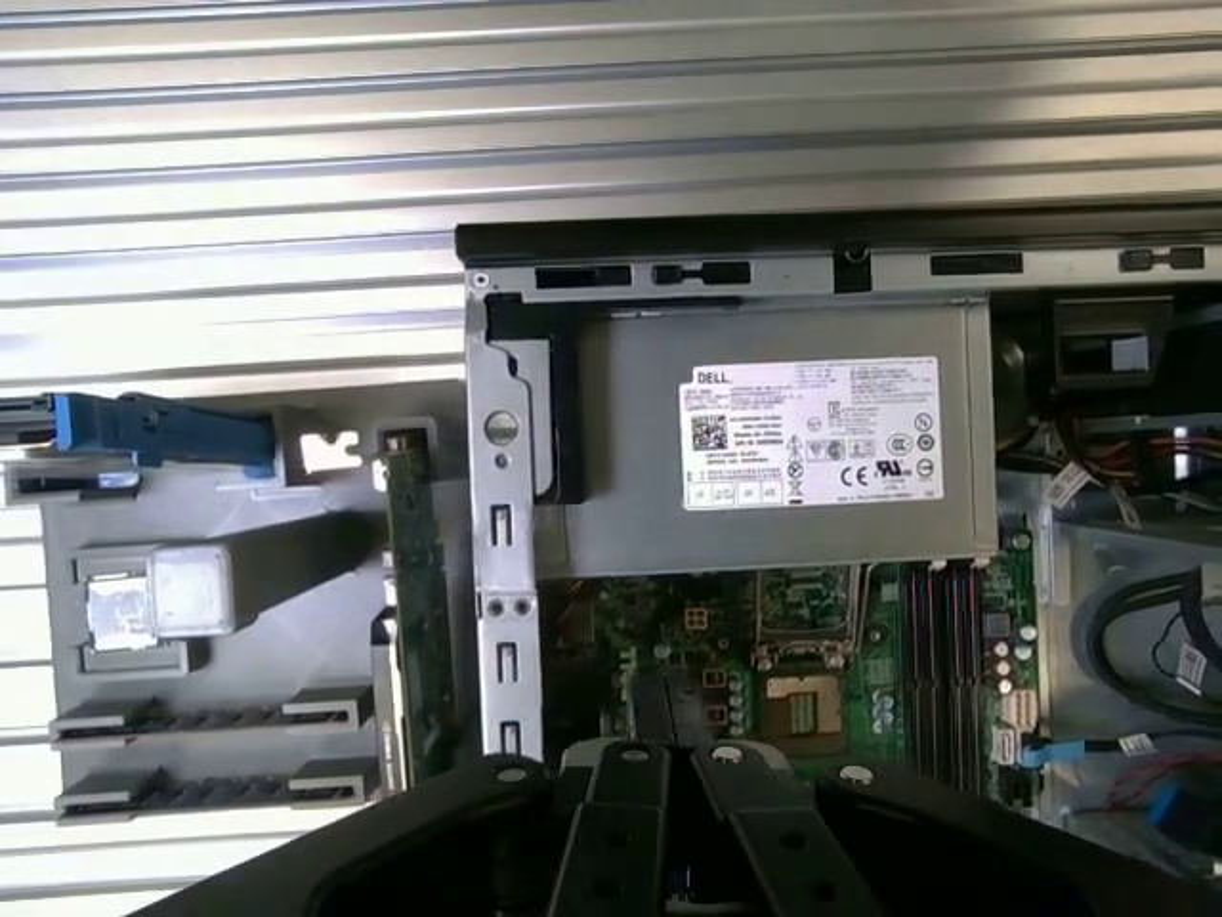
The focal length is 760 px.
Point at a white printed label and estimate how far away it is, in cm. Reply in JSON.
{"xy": [812, 434], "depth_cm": 22.3}
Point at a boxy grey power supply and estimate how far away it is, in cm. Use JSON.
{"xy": [629, 449], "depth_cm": 22.2}
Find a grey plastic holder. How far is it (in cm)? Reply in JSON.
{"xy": [191, 661], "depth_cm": 36.3}
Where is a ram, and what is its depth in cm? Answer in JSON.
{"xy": [419, 610], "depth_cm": 31.9}
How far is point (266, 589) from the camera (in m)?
0.267
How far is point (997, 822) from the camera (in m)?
0.098
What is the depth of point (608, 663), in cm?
36.2
